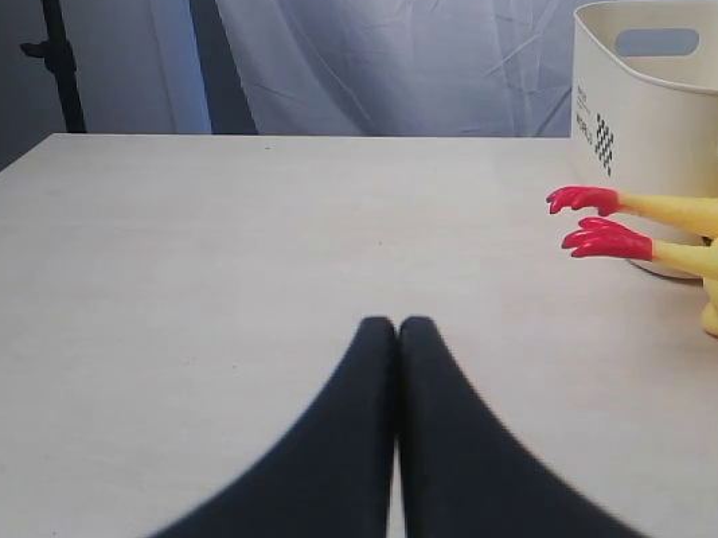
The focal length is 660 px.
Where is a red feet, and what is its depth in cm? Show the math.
Position in the image: (574, 197)
Endpoints: (547, 198), (619, 202)
Size in pixels = √((619 − 547)² + (202 − 198)²) = 72 px
Actual size ≈ 4.1 cm
Distance from the camera = focal length × actual size ÷ size in pixels = 660 × 4.1 ÷ 72 = 37.6 cm
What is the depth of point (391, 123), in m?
0.910
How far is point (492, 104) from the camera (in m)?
0.855
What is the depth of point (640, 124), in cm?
43.1
